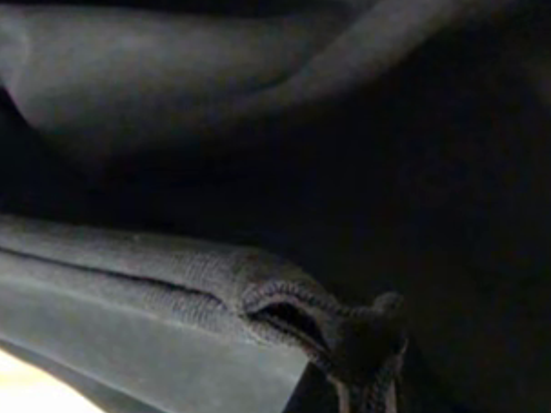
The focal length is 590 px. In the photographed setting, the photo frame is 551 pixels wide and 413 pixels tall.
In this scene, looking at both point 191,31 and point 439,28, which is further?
point 191,31

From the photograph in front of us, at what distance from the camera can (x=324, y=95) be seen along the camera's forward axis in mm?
144

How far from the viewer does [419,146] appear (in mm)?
142

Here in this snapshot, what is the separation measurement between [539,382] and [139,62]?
131mm

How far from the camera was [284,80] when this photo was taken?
0.481 feet

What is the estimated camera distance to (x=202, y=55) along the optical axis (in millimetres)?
149

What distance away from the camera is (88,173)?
180 millimetres

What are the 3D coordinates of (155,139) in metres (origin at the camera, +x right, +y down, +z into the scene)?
(-0.032, -0.018, 0.166)

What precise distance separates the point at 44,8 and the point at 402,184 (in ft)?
0.345

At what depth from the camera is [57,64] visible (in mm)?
164

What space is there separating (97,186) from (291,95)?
0.222ft

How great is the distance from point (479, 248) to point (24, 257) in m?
0.116

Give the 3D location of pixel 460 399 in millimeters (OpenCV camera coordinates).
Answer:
(48, 50, 149)

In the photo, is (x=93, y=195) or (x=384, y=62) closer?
(x=384, y=62)

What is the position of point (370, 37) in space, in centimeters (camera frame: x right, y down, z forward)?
(2.2, -3.9, 13.4)

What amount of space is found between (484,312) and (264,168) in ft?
0.224

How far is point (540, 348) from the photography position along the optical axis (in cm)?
14.5

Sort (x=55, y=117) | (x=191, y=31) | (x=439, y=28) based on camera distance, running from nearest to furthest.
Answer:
(x=439, y=28) → (x=191, y=31) → (x=55, y=117)

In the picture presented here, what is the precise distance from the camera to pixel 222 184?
0.544 ft

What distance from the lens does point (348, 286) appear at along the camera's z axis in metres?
0.154

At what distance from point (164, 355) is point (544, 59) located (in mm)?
118

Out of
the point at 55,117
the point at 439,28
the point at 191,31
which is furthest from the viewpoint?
the point at 55,117
